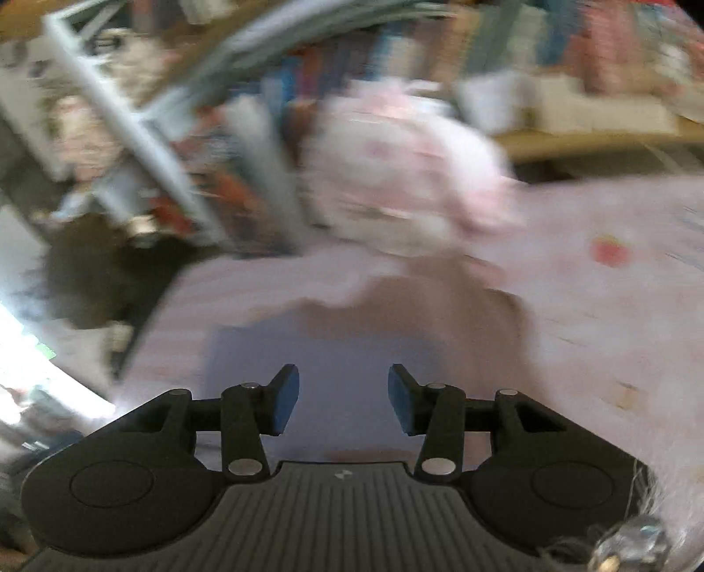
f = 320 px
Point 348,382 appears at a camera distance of 272 millimeters.
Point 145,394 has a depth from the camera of 448 millimeters.
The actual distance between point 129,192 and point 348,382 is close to 856 millimeters.
